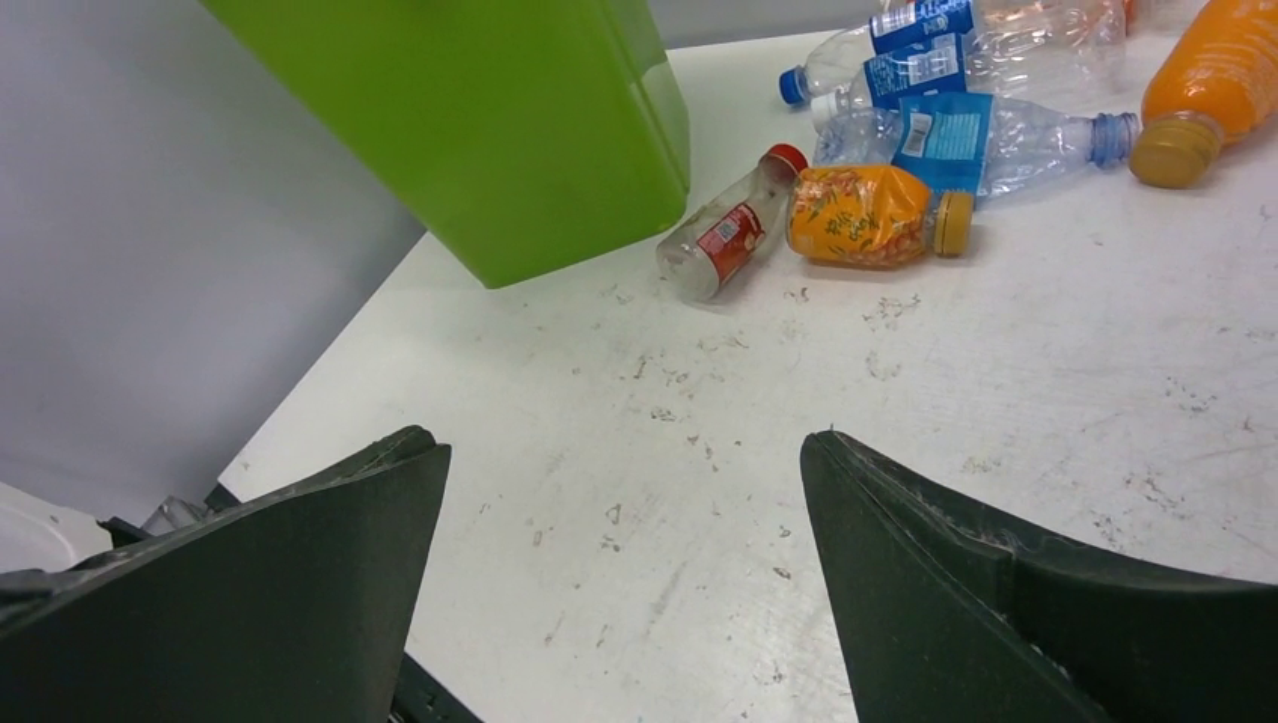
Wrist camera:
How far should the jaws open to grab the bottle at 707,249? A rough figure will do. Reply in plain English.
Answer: About 5 centimetres.
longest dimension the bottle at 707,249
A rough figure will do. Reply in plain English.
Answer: About 15 centimetres.
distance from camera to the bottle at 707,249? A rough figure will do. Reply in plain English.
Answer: Close to 48 centimetres.
